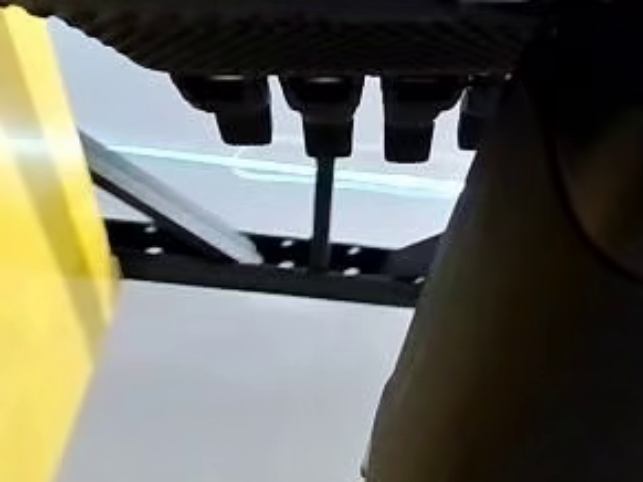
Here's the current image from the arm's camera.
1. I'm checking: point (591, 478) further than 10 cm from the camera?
No
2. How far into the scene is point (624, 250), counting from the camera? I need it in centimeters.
That's 5.7 cm.
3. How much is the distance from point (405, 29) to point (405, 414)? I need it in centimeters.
Estimated: 4.6 cm.
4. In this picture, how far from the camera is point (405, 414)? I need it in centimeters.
I'd estimate 8.3 cm.
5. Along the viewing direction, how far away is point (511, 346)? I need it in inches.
2.6 in, roughly.
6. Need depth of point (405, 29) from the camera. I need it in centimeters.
I'd say 7.1 cm.
